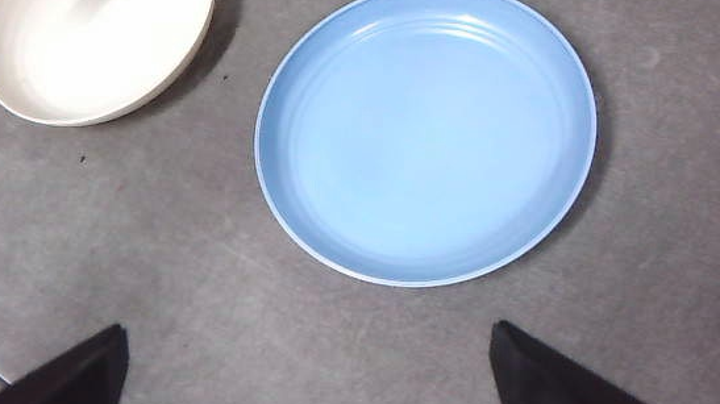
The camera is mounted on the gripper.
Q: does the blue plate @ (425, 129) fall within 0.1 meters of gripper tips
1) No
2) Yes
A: 1
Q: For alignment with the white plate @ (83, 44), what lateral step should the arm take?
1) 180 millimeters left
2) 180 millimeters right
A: 1
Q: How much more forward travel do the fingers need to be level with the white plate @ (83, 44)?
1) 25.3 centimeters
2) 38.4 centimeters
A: 2
